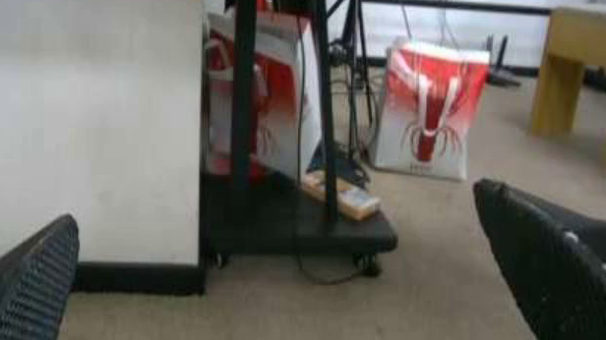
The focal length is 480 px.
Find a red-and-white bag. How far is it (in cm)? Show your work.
Position in the image: (431, 89)
Edges: (380, 100), (473, 117)
Size in pixels = √((473 − 380)² + (117 − 100)²) = 95 px
True size ≈ 27.1 cm
Distance from the camera = focal length × true size / size in pixels = 480 × 27.1 / 95 = 136.9 cm
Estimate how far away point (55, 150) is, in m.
0.829
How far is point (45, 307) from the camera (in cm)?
9.9
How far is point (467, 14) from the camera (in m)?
2.867
